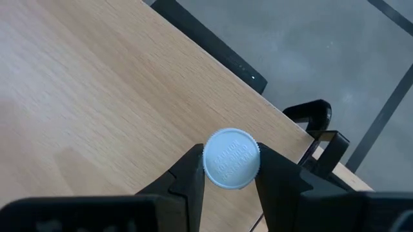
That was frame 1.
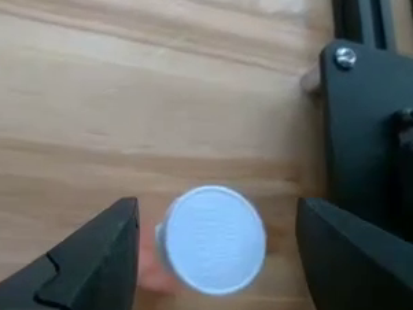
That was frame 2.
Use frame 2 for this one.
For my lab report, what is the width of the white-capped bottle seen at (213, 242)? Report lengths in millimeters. 28
